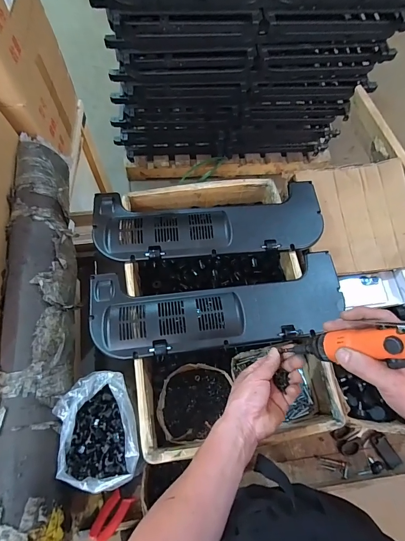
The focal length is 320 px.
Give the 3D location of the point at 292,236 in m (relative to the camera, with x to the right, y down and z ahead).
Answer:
(0.186, -0.070, 0.661)

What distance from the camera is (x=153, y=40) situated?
3.627 feet

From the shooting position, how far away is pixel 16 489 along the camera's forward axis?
1.605ft

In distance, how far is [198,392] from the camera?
26.83 inches

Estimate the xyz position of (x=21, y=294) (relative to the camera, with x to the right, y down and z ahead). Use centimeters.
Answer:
(-33.5, 4.5, 59.3)

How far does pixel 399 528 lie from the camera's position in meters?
0.633

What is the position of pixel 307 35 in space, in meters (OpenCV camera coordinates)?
(0.432, -0.969, 1.326)

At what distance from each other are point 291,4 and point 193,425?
1.276 m

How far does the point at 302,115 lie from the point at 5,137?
1.471m

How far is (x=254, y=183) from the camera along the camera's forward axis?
28.45 inches

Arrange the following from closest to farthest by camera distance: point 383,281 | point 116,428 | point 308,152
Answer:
point 116,428 → point 383,281 → point 308,152

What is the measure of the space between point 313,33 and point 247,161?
60.6 cm

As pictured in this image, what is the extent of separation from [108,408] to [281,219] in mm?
498

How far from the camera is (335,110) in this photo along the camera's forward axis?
5.107 ft

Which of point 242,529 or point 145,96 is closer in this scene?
point 242,529

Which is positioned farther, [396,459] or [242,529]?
[396,459]

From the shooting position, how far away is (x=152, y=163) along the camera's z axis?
1.683m

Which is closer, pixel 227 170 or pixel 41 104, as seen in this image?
pixel 41 104

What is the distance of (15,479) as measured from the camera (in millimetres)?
493

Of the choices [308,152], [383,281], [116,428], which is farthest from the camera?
[308,152]

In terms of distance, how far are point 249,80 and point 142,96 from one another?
430 mm

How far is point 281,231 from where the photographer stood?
66.6cm

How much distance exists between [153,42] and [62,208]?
77.5cm
